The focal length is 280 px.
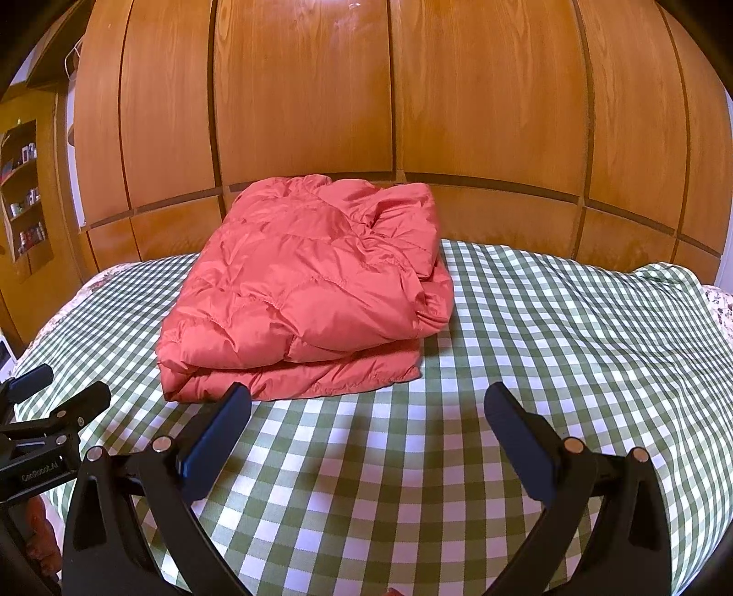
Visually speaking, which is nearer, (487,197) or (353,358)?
(353,358)

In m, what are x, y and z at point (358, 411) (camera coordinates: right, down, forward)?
(-0.004, 0.086, 0.220)

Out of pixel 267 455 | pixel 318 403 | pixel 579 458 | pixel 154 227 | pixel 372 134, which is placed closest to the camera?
pixel 579 458

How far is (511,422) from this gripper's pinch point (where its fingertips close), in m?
0.070

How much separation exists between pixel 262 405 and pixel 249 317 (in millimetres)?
87

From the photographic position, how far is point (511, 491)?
147 mm

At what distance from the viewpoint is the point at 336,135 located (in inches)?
18.55

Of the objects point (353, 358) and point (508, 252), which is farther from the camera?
point (508, 252)

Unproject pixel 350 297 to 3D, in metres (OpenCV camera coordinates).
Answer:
(-0.009, -0.006, 0.197)

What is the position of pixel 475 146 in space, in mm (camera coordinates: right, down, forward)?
(210, -298, 438)

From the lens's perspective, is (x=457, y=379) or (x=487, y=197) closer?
(x=457, y=379)

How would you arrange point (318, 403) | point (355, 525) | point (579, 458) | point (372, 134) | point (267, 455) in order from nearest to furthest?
point (579, 458), point (355, 525), point (267, 455), point (318, 403), point (372, 134)

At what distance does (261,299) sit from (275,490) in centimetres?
14.0

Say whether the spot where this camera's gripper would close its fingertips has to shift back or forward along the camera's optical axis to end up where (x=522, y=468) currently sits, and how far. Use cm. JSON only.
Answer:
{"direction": "back", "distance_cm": 6.3}

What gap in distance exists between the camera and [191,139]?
1.604ft

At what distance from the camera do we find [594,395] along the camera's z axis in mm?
204

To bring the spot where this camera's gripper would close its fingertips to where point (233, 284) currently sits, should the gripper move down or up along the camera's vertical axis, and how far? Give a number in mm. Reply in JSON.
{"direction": "up", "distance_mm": 54}

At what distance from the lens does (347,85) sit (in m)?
0.409

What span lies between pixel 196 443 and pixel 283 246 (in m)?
0.193

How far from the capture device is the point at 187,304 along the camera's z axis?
8.09 inches

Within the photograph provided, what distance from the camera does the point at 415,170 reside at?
48.9 centimetres

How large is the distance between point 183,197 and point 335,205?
0.539 metres

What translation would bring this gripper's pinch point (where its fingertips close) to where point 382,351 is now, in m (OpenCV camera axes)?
(0.015, 0.001, 0.100)

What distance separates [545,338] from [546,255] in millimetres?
278

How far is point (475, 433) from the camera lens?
19.4 cm

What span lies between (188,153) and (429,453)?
74.6 centimetres

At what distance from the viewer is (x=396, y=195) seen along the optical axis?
302 mm
